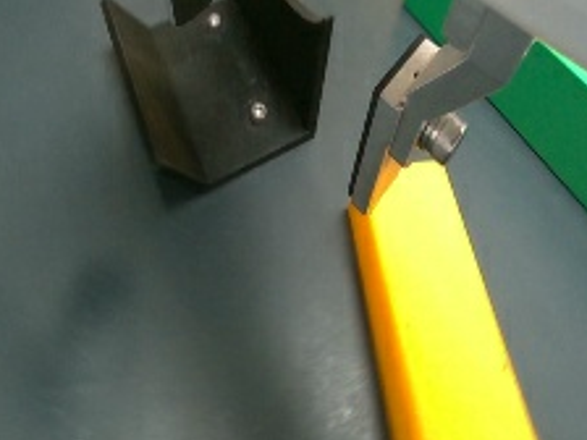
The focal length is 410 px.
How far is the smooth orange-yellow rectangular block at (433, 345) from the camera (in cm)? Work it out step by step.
True span ≈ 5.5 cm
Edges: (378, 365), (497, 324)
Apparent span = sqrt((497 - 378)^2 + (365 - 324)^2) = 126 px
Depth = focal length * true span / apparent span = 410 * 5.5 / 126 = 17.9 cm
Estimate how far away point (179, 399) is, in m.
0.20
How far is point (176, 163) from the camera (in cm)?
22.9
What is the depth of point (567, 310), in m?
0.22
